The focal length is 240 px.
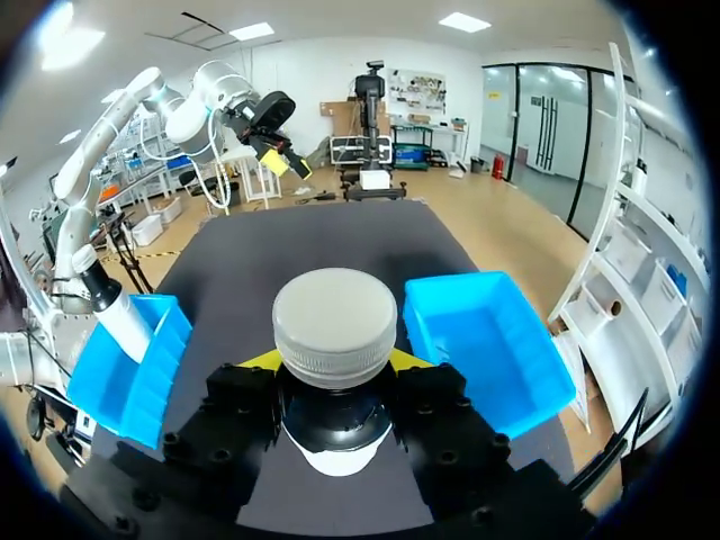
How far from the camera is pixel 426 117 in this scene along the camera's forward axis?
12.635 feet

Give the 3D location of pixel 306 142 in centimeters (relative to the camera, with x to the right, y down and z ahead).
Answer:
(-73.7, -221.5, 391.7)

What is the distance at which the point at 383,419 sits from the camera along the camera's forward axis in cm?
9.8

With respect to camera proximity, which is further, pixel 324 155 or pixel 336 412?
pixel 324 155

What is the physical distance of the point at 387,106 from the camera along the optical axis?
12.409 ft

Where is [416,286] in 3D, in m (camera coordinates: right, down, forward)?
(0.092, 0.030, 0.302)

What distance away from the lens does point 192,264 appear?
469 mm

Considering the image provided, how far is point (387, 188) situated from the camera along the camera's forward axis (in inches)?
96.14

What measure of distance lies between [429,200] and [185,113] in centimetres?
265.0

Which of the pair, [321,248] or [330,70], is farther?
[330,70]

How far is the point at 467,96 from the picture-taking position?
3635 millimetres

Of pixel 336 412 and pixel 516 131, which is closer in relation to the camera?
pixel 336 412

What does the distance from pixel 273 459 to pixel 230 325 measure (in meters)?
0.220

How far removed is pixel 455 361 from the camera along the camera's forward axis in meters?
0.274

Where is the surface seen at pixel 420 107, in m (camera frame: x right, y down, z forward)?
(1.447, -3.084, 3.810)

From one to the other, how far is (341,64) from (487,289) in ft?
14.968

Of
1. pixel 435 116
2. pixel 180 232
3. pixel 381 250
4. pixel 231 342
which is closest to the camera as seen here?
pixel 231 342

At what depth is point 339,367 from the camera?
7.6 cm

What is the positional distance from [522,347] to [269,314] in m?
0.382

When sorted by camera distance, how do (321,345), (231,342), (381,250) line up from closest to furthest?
1. (321,345)
2. (231,342)
3. (381,250)

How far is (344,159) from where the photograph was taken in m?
3.502

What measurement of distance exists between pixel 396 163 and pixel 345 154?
85.6 centimetres

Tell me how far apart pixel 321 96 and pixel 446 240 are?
4.196 meters
